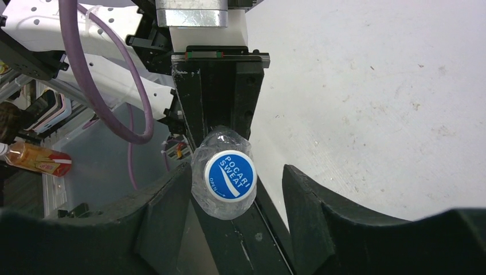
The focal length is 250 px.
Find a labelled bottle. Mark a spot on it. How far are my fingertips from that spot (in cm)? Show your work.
Where the fingertips would meet: pixel (236, 167), depth: about 14.9 cm
Labelled bottle: pixel (29, 157), depth: about 67.4 cm
Forward = object depth - fingertip depth = 67.4 - 14.9 = 52.5 cm
Right of the fingertips: about -57.8 cm
Down from the fingertips: about 3.7 cm
Straight-line distance = sqrt(forward^2 + right^2 + down^2) = sqrt(52.5^2 + (-57.8)^2 + 3.7^2) = 78.2 cm
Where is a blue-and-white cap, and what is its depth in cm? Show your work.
Pixel: (230, 172)
Edge pixels: (204, 176), (257, 176)
Apparent size = 257 - 204 = 53 px
True size: about 2.8 cm
Depth = focal length * true size / apparent size = 250 * 2.8 / 53 = 13.2 cm
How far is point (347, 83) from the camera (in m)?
0.565
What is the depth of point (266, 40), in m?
0.694
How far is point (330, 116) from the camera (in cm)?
55.1
